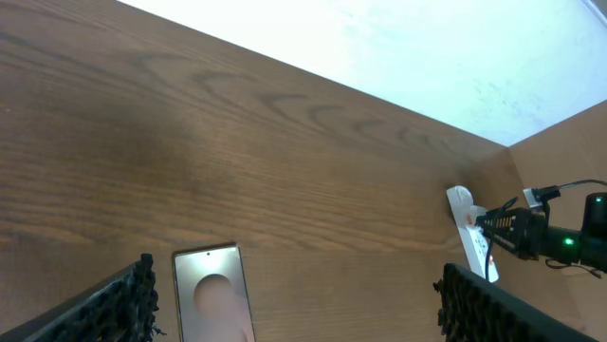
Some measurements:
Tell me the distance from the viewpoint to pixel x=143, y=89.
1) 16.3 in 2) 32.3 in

1)

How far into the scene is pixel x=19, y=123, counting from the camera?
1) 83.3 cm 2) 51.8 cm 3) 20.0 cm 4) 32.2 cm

4)

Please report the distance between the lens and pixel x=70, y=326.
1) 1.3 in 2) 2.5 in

2)

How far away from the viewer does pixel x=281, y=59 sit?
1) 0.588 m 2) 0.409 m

1)

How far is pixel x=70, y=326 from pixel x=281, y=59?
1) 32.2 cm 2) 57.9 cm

2)

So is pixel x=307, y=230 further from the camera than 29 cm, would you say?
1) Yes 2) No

1)

